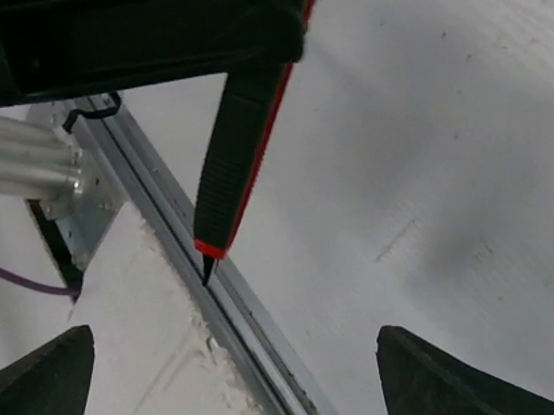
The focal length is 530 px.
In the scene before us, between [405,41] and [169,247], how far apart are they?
0.203m

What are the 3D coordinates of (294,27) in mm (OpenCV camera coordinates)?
(4, -48, 148)

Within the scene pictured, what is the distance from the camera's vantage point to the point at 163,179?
38.7 centimetres

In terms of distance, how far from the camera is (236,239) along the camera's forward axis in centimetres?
33.4

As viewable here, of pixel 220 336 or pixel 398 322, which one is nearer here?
pixel 398 322

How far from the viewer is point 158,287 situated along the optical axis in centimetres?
37.1

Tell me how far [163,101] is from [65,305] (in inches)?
8.05

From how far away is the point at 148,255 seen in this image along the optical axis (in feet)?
1.252

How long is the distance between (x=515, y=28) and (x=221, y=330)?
0.224m

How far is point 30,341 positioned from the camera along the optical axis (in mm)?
492

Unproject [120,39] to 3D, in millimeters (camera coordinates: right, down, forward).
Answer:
(-43, -46, 146)

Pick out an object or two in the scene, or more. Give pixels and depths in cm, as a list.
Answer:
- metal rail (267, 353): 30.7 cm

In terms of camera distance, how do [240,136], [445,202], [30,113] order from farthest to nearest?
[30,113], [445,202], [240,136]

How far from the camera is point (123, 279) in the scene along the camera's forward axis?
0.399 meters

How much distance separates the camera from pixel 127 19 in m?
0.144

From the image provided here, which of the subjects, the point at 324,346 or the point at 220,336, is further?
the point at 220,336

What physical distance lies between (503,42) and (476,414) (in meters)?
0.201

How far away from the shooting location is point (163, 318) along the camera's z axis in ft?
1.191
